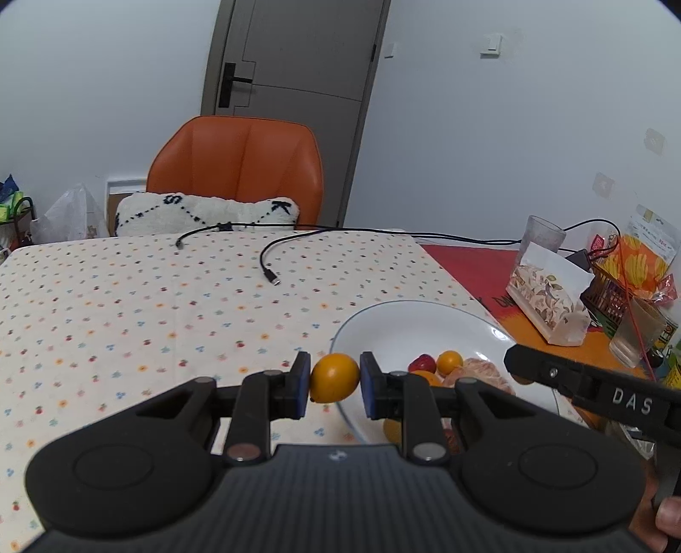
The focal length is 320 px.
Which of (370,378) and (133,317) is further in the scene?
(133,317)

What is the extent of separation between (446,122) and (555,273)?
0.918m

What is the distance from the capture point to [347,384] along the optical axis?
5.22 inches

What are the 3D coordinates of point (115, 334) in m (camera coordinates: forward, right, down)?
(0.243, -0.209, 0.047)

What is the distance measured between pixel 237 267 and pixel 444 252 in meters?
0.376

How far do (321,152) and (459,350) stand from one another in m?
1.577

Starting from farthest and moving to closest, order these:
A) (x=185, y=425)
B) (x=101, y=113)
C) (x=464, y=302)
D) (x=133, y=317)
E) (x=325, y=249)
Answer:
(x=101, y=113) > (x=325, y=249) > (x=464, y=302) > (x=133, y=317) > (x=185, y=425)

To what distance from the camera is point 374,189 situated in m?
1.584

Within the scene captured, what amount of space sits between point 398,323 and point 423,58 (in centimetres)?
137.1

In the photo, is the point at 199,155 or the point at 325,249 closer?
the point at 325,249

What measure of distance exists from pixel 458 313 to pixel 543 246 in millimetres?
266

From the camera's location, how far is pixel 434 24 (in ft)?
3.268

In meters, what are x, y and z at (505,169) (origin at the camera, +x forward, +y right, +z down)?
(0.863, 0.536, -0.367)

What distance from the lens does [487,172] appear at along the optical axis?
3.049 ft

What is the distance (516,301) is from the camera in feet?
1.461

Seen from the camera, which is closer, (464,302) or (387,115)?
(464,302)

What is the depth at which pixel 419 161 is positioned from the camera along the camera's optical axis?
1249mm

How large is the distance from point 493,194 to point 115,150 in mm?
1689

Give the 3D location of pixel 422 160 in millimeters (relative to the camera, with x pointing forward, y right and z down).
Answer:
(1235, 356, -523)

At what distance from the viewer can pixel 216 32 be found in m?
1.071

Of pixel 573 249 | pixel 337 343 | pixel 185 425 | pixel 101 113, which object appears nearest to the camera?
pixel 185 425

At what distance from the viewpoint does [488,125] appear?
0.889m

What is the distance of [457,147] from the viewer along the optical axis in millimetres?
1042
